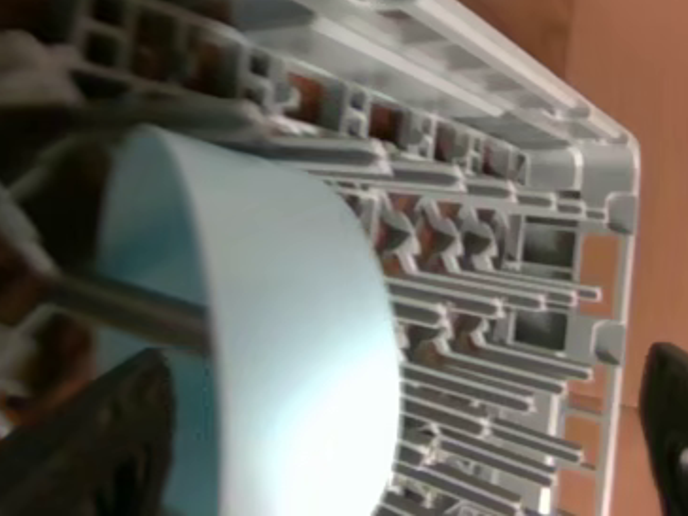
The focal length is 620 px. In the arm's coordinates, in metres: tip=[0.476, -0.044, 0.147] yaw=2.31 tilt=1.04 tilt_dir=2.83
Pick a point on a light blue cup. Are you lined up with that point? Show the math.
Light blue cup: at (233, 235)
Where the gripper would land, going straight down: (267, 367)
Error right in the picture ≈ 0.001 m
Error up in the picture ≈ 0.023 m
Picture right, in the arm's axes = (cos(yaw), sin(yaw)) = (cos(2.31), sin(2.31)) = (-0.674, 0.739)
Picture up, in the arm's axes = (-sin(yaw), cos(yaw)) = (-0.739, -0.674)
Move = error right · picture right + error up · picture up = 0.001 · (-0.674, 0.739) + 0.023 · (-0.739, -0.674) = (-0.018, -0.015) m
Target = tip + move = (0.476, -0.044) + (-0.018, -0.015) = (0.458, -0.059) m
Distance to move = √((-0.018)² + (-0.015)²) = 0.023 m
Lined up (within 0.02 m)? 0.023 ≥ 0.02, so no
